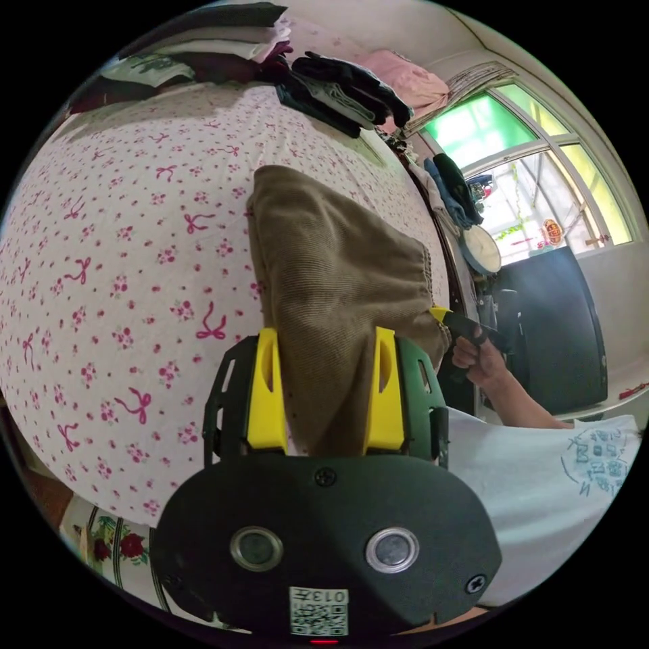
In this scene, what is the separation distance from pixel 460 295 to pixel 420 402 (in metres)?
0.717

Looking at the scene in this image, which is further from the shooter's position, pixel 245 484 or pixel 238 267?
pixel 238 267

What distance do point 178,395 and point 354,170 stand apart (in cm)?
49.3

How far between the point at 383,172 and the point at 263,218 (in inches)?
20.60

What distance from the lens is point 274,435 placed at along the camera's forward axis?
2.49 inches

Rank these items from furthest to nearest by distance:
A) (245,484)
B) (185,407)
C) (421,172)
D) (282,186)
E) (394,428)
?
(421,172)
(282,186)
(185,407)
(394,428)
(245,484)

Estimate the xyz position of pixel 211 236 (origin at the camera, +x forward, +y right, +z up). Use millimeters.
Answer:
(146, -108, 88)

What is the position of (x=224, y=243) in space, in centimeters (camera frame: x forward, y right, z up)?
(15.3, -9.6, 8.1)

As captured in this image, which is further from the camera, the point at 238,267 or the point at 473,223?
the point at 473,223

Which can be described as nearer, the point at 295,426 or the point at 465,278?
the point at 295,426

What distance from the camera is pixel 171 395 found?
4.32 inches

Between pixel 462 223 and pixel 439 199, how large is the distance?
21.3 centimetres

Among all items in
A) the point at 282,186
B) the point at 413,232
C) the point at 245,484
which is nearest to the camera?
the point at 245,484

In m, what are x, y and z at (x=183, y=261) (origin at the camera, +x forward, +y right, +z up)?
(0.129, -0.123, 0.059)

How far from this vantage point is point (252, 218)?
0.174 m

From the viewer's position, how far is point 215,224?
0.489 feet

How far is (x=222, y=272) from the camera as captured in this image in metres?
0.150

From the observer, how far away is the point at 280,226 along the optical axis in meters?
0.146

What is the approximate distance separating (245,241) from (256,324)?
0.280ft

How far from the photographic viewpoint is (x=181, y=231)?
12.8 cm

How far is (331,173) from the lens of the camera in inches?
10.91

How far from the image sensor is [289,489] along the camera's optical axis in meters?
0.042

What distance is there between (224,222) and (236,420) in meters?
0.180
